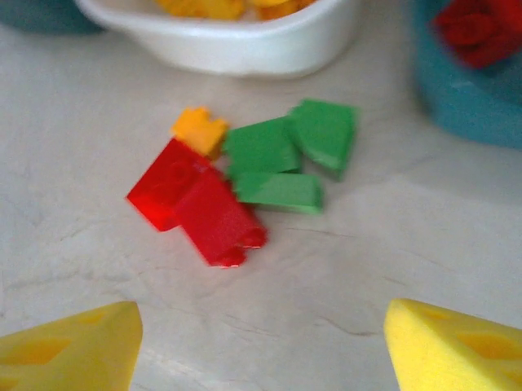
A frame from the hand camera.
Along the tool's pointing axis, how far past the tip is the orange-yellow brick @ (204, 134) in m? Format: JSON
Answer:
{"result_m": 0.119}
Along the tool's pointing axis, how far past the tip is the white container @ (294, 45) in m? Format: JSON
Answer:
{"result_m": 0.100}
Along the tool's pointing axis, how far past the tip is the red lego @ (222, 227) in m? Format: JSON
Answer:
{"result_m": 0.069}
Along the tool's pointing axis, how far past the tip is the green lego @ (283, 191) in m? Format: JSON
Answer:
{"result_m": 0.073}
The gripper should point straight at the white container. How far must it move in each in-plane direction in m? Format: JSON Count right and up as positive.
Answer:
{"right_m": 0.016, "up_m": 0.070}
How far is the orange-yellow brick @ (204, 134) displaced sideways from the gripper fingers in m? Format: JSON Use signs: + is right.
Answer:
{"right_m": -0.033}
